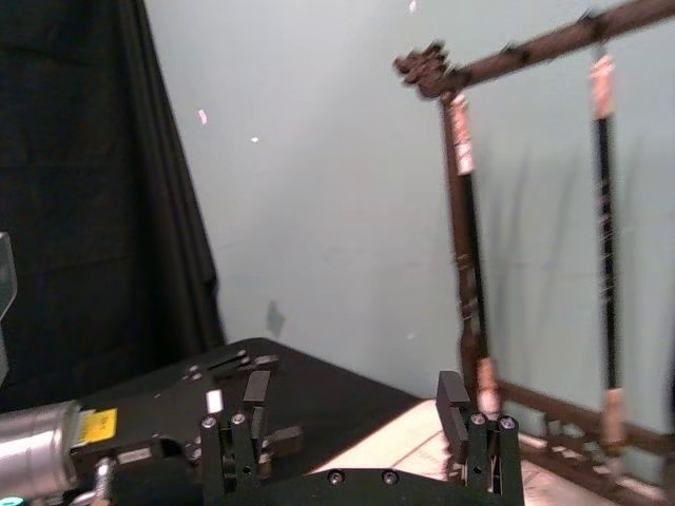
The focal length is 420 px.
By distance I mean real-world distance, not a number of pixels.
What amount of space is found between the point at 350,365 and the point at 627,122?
0.473 meters

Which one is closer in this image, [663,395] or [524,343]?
[663,395]

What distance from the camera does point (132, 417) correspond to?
27.7cm

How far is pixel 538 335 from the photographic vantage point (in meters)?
0.389

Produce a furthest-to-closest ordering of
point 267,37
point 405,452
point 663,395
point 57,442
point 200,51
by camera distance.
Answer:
point 200,51
point 267,37
point 405,452
point 663,395
point 57,442

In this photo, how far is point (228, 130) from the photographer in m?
0.777

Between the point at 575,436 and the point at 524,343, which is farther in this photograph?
the point at 524,343

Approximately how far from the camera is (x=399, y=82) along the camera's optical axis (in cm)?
45.6

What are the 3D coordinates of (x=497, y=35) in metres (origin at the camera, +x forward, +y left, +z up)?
(0.360, -0.142, 0.191)

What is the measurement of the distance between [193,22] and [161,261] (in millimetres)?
486

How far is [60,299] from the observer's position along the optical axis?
30.50 inches

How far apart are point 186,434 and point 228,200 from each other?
63.6 centimetres

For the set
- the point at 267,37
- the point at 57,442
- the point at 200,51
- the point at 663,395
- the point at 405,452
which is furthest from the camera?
the point at 200,51

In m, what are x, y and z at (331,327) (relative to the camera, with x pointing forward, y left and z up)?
(0.660, 0.005, -0.117)

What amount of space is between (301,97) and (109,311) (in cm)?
58.4

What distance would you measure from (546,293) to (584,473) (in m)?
0.154

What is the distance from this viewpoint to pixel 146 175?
0.877 meters

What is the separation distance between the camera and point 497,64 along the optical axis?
0.855ft

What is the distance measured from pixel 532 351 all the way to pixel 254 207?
0.531 m

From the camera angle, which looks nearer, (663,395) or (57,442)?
(57,442)

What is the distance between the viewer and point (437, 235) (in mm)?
461

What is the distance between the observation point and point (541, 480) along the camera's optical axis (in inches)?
13.34

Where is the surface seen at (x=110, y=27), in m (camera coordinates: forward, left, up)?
(0.848, 0.464, 0.465)
